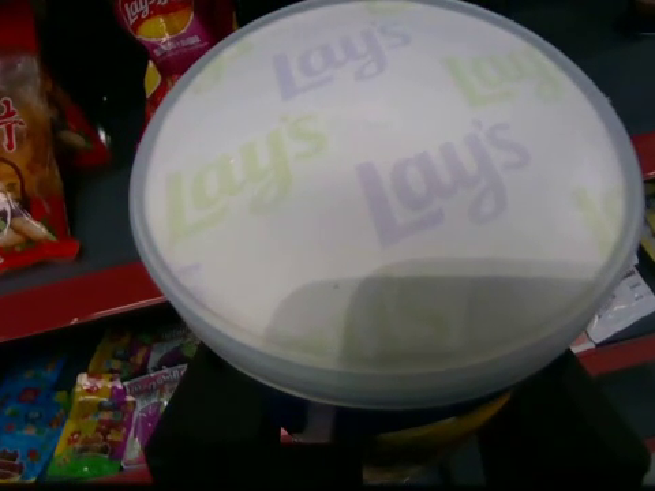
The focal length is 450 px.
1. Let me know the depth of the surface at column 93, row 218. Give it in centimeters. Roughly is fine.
40
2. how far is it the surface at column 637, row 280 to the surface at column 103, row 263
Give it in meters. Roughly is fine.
0.76
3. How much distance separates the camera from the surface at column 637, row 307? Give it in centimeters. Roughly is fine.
67
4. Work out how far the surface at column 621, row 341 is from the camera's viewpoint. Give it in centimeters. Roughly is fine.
65
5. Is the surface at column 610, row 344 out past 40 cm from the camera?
yes
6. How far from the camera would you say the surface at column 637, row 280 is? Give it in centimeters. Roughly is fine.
69
